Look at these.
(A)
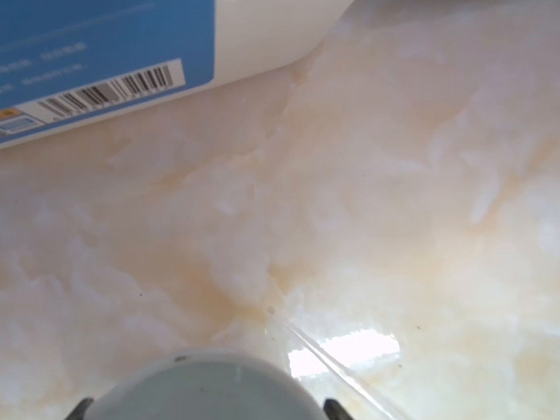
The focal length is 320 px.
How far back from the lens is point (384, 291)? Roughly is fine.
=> around 14cm
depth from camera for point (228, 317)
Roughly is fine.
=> around 13cm
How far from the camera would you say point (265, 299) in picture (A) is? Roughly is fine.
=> around 13cm
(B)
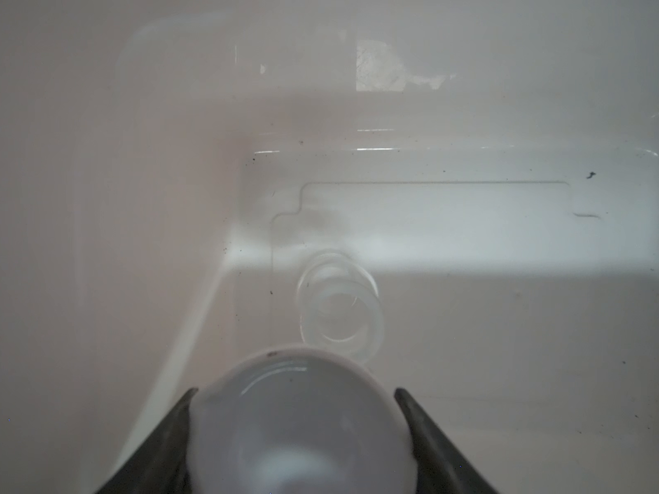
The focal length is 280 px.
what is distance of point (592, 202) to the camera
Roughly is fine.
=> around 20cm
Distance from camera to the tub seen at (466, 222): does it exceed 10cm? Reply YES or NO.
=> YES
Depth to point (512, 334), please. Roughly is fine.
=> around 20cm
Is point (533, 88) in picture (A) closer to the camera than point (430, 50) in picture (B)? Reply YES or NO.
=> YES
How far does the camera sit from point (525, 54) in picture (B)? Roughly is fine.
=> around 19cm
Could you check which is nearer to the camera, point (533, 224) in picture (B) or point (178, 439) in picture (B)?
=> point (178, 439) in picture (B)
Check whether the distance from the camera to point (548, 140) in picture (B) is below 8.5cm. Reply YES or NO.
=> NO
